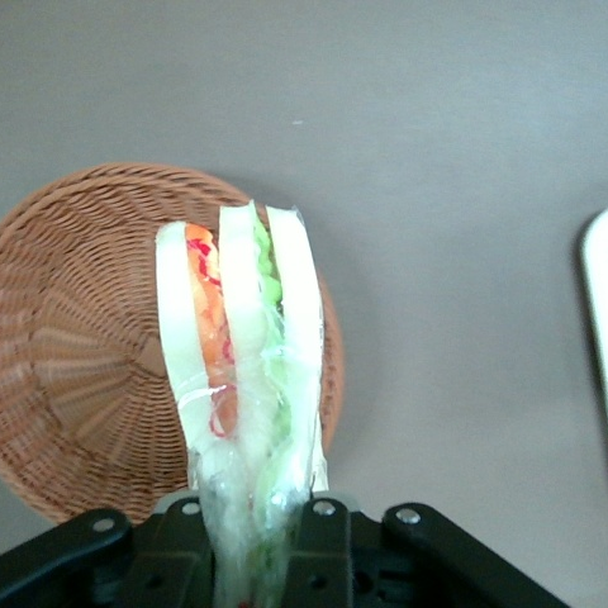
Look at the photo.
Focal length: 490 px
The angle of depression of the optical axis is 82 degrees.
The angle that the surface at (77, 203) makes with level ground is 60 degrees.
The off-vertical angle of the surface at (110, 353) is 89 degrees.
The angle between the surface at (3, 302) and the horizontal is 59 degrees.
